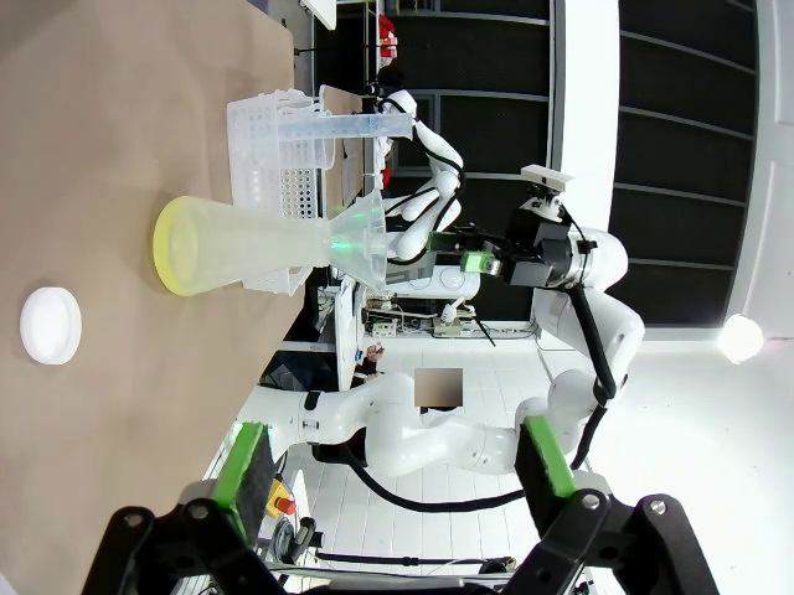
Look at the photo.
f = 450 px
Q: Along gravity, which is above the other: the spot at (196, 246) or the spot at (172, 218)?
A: The spot at (196, 246).
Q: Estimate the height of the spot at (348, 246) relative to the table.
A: 18.9 cm.
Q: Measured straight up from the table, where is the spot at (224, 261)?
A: 7.0 cm.
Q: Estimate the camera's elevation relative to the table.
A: 24.5 cm.
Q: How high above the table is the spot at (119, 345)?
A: 0.0 cm.
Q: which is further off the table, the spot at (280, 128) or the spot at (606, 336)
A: The spot at (606, 336).
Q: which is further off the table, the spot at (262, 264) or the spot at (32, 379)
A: The spot at (262, 264).
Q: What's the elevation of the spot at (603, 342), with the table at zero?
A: 52.7 cm.
